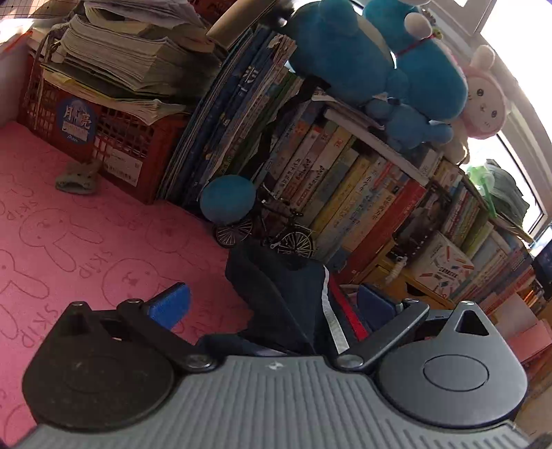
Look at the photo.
Measured in 3D, the distance from the spot at x=279, y=137 to the spot at x=343, y=243 is 210 mm.
The 3D distance between the spot at x=164, y=272 and the spot at x=251, y=235 comes to 153 mm.
The spot at x=343, y=243 is at a depth of 434 mm.
Looking at the spot at x=398, y=281 and the spot at x=279, y=137, the camera sits closer to the spot at x=279, y=137.
The range from the camera to the spot at x=164, y=272 is 271 mm.
